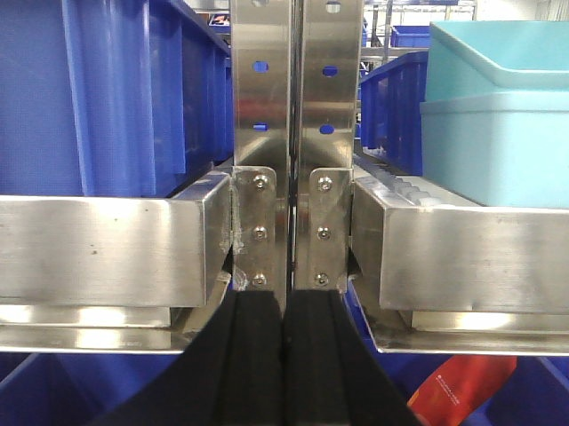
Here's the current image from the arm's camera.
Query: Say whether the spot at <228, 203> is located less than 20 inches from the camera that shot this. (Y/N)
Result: Y
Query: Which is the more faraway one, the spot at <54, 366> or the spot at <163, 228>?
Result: The spot at <54, 366>, I'd say.
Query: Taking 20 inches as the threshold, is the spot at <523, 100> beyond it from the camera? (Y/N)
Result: N
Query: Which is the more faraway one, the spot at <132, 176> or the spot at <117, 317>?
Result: The spot at <132, 176>.
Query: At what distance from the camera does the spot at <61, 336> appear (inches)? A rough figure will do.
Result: The camera is 11 inches from the spot at <61, 336>.
